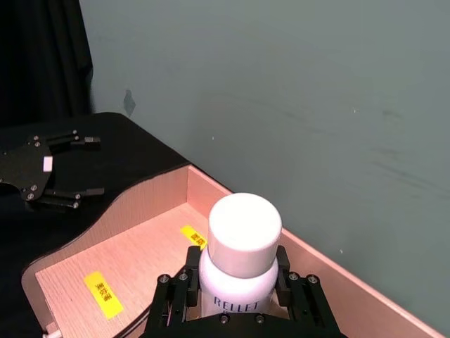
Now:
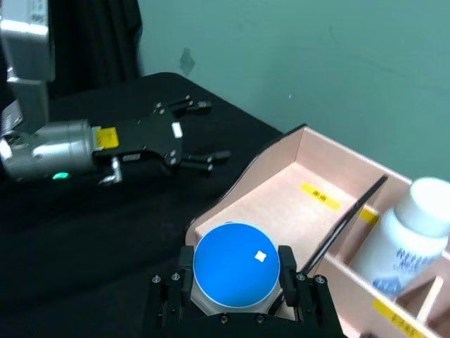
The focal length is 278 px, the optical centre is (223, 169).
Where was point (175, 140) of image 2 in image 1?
[42, 174]
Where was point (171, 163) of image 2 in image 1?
[29, 198]
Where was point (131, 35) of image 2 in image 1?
[81, 76]
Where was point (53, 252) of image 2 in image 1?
out of view
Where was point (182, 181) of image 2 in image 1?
[81, 220]
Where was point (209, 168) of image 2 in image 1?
[75, 206]
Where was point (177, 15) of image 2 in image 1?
[120, 59]
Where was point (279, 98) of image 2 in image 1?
[204, 140]
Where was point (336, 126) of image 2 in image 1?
[252, 169]
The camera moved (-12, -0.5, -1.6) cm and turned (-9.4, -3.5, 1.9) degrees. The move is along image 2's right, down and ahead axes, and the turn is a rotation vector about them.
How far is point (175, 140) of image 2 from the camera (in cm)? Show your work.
In image 1: (42, 174)
Lens distortion: small
Without the rotation = (42, 174) rotated by (9.4, 3.5, -1.9) degrees = (63, 134)
Shift in x = 63 - 175 = -112 px
Pixels from centre = 63 - 223 = -160 px
Depth = (focal length * move right - pixels from centre * move ahead) / shift = (278 * (-12) - (-160) * (-1.6)) / (-112) = (-3336 - 256) / (-112) = -3592 / (-112) = 32.1 cm
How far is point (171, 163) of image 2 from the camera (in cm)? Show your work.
In image 1: (29, 198)
Lens distortion: small
Without the rotation = (29, 198) rotated by (9.4, 3.5, -1.9) degrees = (54, 158)
Shift in x = 54 - 171 = -117 px
Pixels from centre = 54 - 223 = -169 px
Depth = (focal length * move right - pixels from centre * move ahead) / shift = (278 * (-12) - (-169) * (-1.6)) / (-117) = (-3336 - 270.4) / (-117) = -3606.4 / (-117) = 30.8 cm
